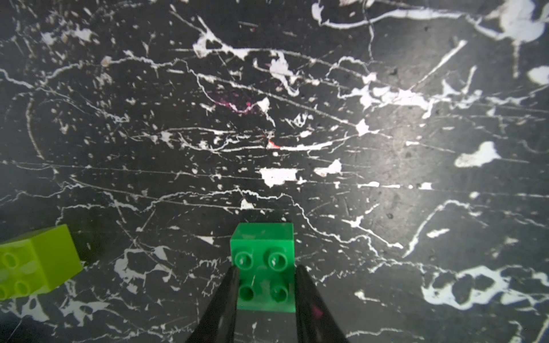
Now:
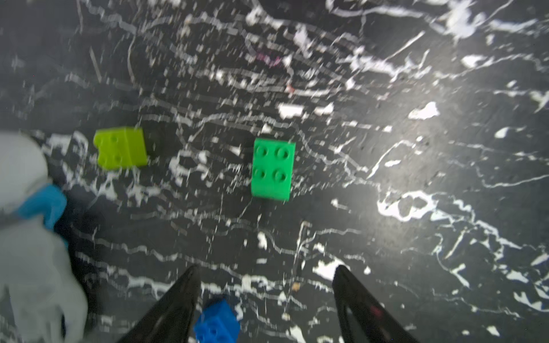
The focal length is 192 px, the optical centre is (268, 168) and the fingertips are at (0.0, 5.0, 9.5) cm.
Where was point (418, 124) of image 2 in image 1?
[471, 174]
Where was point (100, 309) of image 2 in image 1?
out of view
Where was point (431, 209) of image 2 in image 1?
[501, 289]
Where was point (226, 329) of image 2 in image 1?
out of view
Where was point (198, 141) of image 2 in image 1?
[151, 230]
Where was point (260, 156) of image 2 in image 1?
[243, 265]
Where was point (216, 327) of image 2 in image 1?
out of view
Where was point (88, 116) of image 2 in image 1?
out of view
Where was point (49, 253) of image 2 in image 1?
out of view
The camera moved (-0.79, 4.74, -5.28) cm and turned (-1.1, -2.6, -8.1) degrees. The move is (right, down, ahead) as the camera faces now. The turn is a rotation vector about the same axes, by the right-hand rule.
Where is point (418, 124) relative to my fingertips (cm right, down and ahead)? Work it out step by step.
Same point in image 1: (471, 174)
Lens distortion: small
Corrected for the turn = (471, 174) rotated by (1.1, 2.6, 8.1) degrees = (487, 201)
Shift in y = 201 - 124 = 77 px
Pixels from centre = 201 - 168 = 33 px
Depth = (focal length · move down - pixels from centre · move ahead) / shift = (192 · 4.74 - 33 · (-5.28)) / 77 = (910.08 - (-174.24)) / 77 = 1084.32 / 77 = 14.1 cm
Right of the camera ≈ 11.1 cm
Down from the camera ≈ -3.0 cm
Offset = (right, down, depth) - fingertips = (11.1, -3.0, 14.1) - (0.0, 5.0, 9.5) = (11.1, -8.0, 4.6) cm
Between the fingers? no
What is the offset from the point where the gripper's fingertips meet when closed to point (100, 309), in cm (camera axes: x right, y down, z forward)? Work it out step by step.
Same point in image 1: out of view, so can't triangulate
Estimated depth ≈ 22.9 cm
Right of the camera ≈ -20.1 cm
Down from the camera ≈ 15.8 cm
Offset = (right, down, depth) - fingertips = (-20.1, 15.8, 22.9) - (0.0, 5.0, 9.5) = (-20.1, 10.8, 13.4) cm
Between the fingers? no
